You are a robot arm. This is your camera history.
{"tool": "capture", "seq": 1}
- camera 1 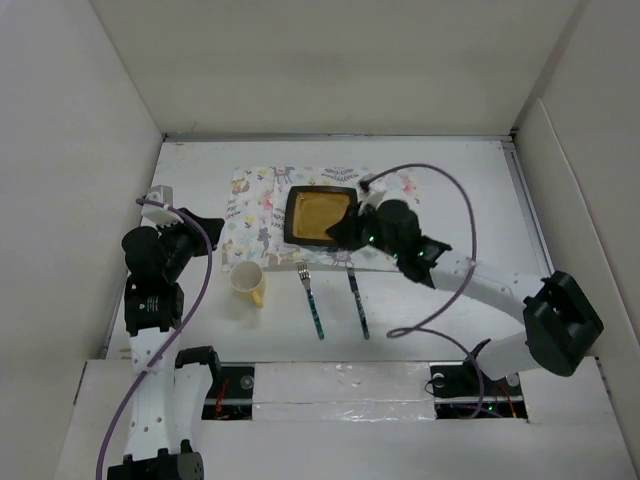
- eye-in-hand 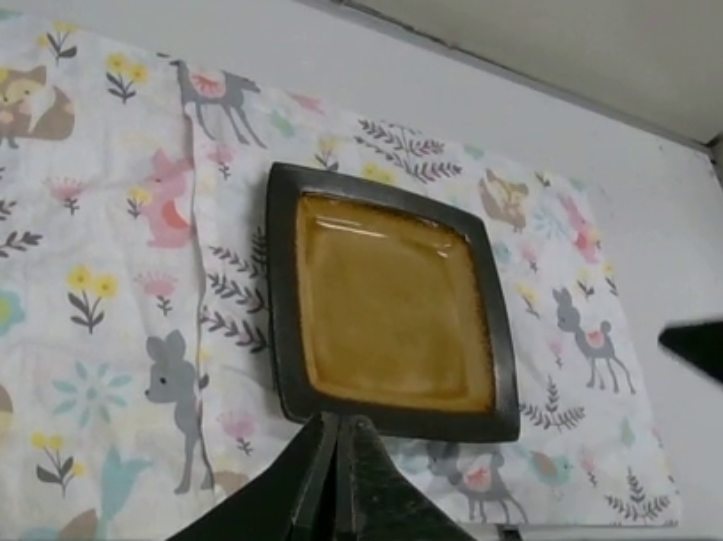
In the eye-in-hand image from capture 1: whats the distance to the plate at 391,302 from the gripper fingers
366 millimeters
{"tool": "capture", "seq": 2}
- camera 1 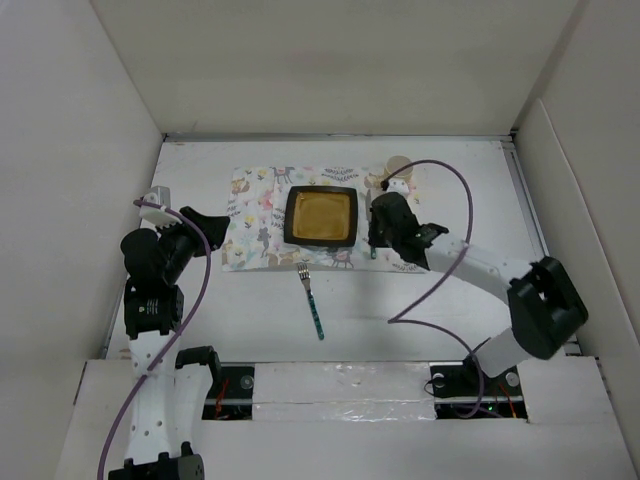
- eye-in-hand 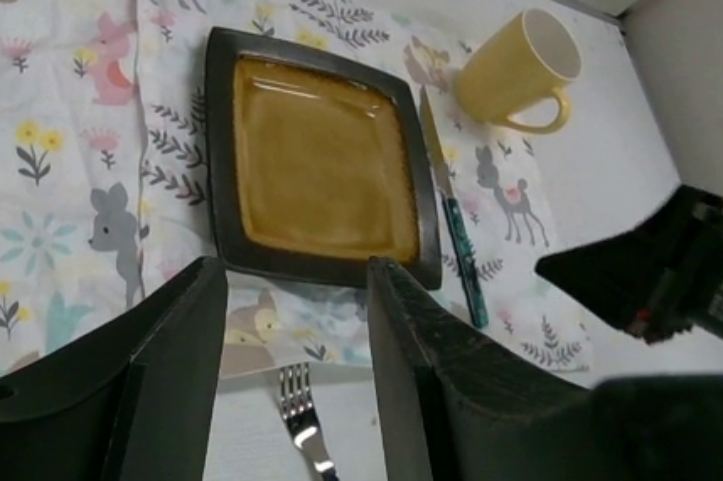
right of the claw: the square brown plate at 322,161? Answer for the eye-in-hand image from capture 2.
yes
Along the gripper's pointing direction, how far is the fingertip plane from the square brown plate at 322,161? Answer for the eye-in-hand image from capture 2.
263 millimeters
